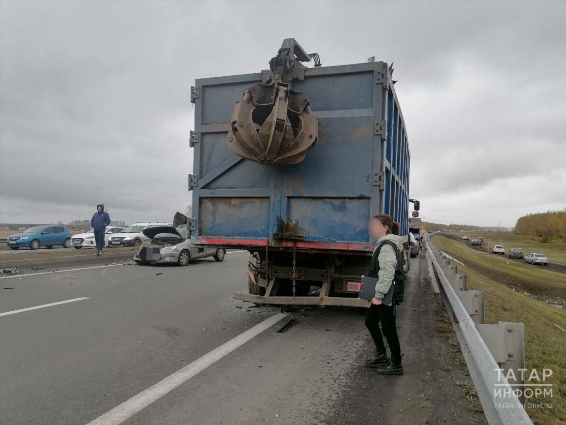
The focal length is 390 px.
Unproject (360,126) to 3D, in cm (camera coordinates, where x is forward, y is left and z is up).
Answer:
(569, -111, 124)

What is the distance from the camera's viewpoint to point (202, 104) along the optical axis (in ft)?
21.2

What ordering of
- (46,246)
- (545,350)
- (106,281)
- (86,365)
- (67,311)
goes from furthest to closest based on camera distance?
(46,246) → (106,281) → (67,311) → (545,350) → (86,365)

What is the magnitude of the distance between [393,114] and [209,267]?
30.7 feet

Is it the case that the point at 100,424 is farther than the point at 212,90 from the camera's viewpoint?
No

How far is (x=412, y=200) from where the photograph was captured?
15.4 m

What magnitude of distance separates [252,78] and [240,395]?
453 centimetres

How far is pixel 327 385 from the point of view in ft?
12.8

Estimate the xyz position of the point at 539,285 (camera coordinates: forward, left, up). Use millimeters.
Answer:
(26203, -16996, -4863)

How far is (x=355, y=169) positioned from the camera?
18.6 ft

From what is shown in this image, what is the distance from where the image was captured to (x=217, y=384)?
384 cm

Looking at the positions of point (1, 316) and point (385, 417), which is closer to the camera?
point (385, 417)

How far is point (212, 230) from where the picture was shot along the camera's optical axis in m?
6.43

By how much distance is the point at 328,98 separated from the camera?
5.85 meters

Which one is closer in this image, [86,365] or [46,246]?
[86,365]

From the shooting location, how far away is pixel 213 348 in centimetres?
495

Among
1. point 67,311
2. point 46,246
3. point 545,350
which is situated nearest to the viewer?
point 545,350

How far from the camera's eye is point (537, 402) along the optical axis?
3.47 meters

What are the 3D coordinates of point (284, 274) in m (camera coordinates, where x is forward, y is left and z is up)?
(6.31, -0.02, -0.99)

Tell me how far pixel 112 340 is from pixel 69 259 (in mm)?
10299

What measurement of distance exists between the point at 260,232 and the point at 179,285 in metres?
4.78

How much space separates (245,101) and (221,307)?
3.90 meters

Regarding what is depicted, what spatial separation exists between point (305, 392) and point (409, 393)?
0.96m
